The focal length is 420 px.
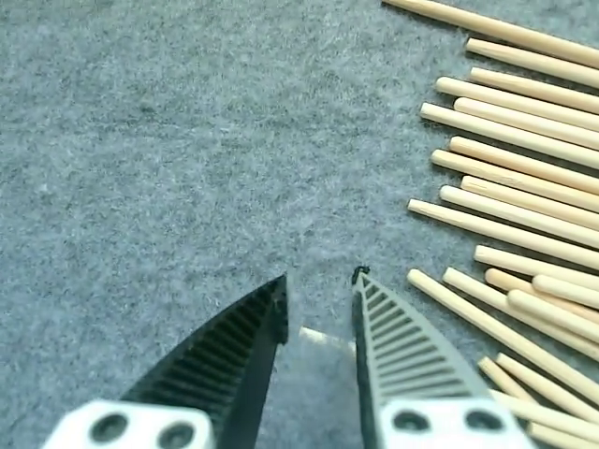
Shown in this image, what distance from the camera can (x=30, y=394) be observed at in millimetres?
175

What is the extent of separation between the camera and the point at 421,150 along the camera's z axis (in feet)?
0.535

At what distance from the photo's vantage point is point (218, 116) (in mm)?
182

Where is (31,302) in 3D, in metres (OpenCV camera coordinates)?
(-0.115, 0.034, 0.183)

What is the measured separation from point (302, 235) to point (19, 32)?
0.181 m

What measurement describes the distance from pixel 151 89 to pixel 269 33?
58 millimetres

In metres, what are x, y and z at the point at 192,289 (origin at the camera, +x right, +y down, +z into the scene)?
(-0.043, 0.026, 0.170)

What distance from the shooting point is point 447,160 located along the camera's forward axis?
0.515 feet

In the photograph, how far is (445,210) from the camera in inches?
6.06

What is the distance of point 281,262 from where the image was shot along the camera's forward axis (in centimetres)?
16.5

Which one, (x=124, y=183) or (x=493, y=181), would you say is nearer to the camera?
(x=493, y=181)

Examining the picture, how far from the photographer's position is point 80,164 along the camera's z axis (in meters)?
0.191

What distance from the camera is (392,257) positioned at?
158 millimetres

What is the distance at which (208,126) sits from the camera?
18.2 cm

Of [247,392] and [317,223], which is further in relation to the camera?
[317,223]

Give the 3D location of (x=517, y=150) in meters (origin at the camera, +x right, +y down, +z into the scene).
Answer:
(0.080, -0.027, 0.156)

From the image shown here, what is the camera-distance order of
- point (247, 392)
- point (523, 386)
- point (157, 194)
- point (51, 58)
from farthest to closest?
point (51, 58) > point (157, 194) > point (523, 386) > point (247, 392)

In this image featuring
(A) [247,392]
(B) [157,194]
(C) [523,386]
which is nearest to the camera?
(A) [247,392]

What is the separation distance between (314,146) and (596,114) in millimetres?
104

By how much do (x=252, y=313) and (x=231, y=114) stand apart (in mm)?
99

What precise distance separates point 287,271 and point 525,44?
0.124 m

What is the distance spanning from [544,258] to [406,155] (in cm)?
6.1

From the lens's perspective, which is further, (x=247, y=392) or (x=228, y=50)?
(x=228, y=50)
